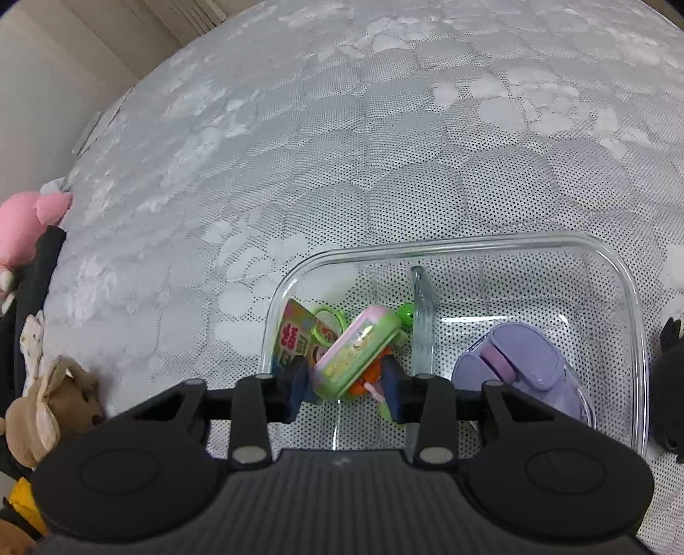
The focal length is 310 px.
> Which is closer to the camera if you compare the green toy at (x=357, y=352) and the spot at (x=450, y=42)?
the green toy at (x=357, y=352)
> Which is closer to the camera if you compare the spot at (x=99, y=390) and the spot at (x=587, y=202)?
the spot at (x=587, y=202)
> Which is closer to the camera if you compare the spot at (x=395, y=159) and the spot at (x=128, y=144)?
the spot at (x=395, y=159)
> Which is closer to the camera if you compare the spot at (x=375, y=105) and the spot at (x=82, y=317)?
the spot at (x=375, y=105)
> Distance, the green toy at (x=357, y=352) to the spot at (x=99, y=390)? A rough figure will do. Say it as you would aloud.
three hundred fifty-nine millimetres
